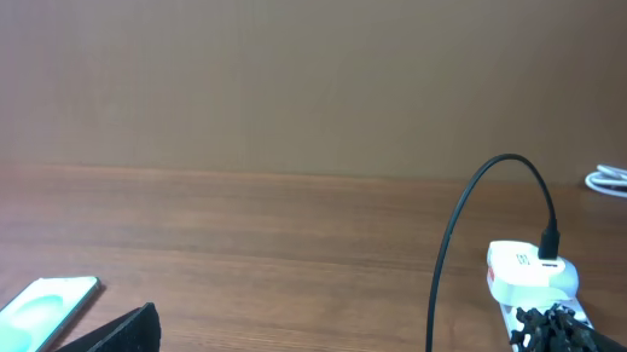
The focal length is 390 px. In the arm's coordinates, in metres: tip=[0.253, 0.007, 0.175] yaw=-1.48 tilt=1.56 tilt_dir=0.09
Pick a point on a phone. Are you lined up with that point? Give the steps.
Phone: at (16, 336)
Spot straight below the gripper: below the image
Gap right in the image ≈ -0.275 m
Gap up in the image ≈ 0.164 m
Image right, in the arm's axes = (cos(yaw), sin(yaw)) = (cos(-1.48), sin(-1.48)) = (0.091, -0.996)
Image up, in the arm's axes = (-sin(yaw), cos(yaw)) = (0.996, 0.091)
Move = gap right × image right + gap up × image up = -0.275 × (0.091, -0.996) + 0.164 × (0.996, 0.091) = (0.138, 0.289) m
Target = tip + move = (0.253, 0.007) + (0.138, 0.289) = (0.391, 0.296) m
Length of the move = √(0.138² + 0.289²) = 0.320 m
Lined up (within 0.02 m)? 0.320 ≥ 0.02, so no
